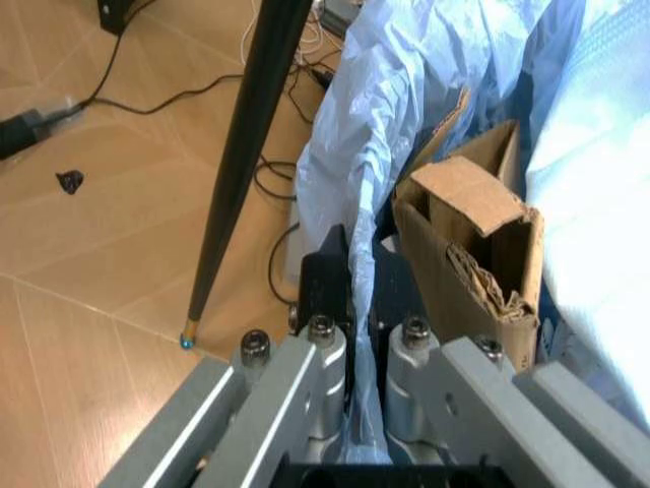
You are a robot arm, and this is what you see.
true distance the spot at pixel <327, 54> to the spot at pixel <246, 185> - 1060 mm
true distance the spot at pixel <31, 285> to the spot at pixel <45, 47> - 558 mm
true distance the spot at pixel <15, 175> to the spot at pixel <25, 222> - 101 mm
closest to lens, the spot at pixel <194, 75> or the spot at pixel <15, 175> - the spot at pixel <15, 175>
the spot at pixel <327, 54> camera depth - 1349 mm
